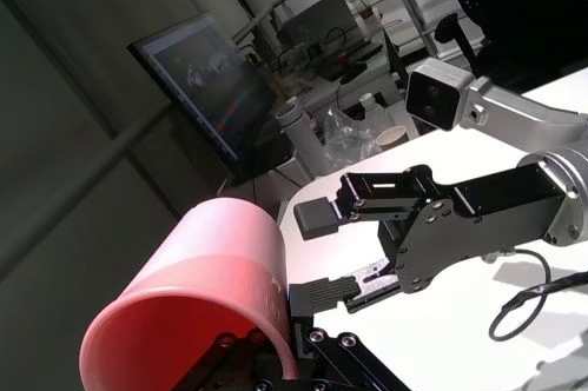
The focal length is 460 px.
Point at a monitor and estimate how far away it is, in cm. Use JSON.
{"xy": [193, 61], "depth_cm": 117.9}
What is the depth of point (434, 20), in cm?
287.7
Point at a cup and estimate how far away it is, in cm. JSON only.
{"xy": [213, 280], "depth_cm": 12.5}
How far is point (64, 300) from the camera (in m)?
0.98
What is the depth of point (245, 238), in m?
0.16
